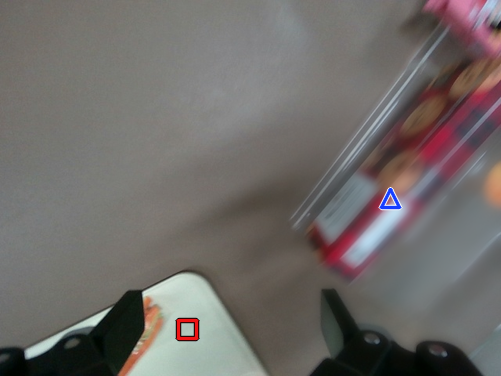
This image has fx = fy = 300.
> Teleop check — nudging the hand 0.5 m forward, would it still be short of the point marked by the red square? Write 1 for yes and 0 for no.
0
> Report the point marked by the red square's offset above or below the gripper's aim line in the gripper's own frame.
Down: 0.184 m
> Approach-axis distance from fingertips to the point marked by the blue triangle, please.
0.122 m
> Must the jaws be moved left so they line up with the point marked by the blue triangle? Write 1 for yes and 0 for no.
0
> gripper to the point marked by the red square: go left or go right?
Left
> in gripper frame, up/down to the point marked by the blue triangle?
Up: 0.028 m
